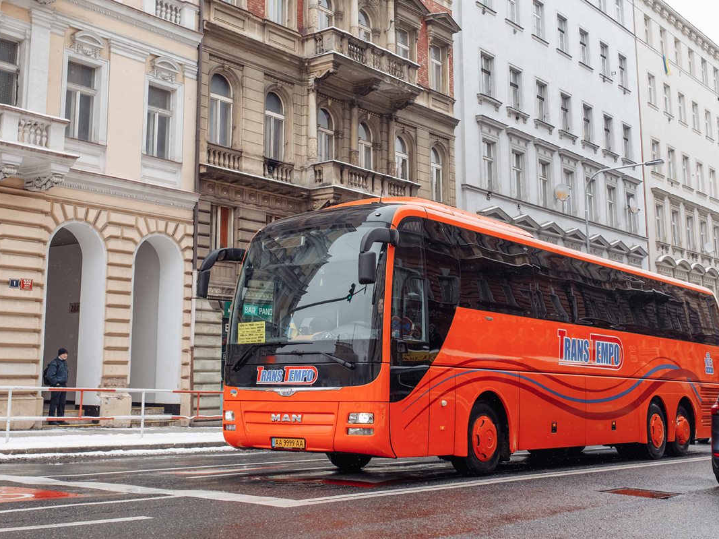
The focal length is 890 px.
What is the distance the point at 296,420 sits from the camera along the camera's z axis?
1075 centimetres

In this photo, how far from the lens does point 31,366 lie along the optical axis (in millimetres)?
19800

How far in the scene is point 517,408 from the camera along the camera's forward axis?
41.7 ft

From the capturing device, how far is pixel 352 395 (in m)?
10.4

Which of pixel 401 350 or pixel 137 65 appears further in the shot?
pixel 137 65

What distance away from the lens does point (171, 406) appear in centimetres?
2360

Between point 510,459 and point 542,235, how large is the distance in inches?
900

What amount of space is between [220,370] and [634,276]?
12.1 m

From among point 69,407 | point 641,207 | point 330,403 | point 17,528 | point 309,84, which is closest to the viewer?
point 17,528

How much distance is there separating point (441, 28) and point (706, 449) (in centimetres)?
1956

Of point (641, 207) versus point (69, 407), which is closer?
point (69, 407)

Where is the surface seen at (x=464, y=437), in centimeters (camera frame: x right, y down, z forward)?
(136, 218, 1144)

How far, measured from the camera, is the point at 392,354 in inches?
414

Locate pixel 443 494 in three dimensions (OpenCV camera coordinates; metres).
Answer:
(0.91, 2.43, 9.53)

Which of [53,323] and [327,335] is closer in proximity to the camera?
[327,335]

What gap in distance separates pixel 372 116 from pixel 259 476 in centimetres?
2042

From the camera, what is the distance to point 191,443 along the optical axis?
16838mm

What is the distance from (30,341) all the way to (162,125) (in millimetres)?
7039

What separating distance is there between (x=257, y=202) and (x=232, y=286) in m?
2.60

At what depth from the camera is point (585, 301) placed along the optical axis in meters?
14.8

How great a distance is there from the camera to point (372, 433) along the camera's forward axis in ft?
33.6

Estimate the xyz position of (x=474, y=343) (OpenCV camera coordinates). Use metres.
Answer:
(1.56, 1.00, 11.96)

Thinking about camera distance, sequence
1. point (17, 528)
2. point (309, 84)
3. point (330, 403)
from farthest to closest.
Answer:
point (309, 84), point (330, 403), point (17, 528)
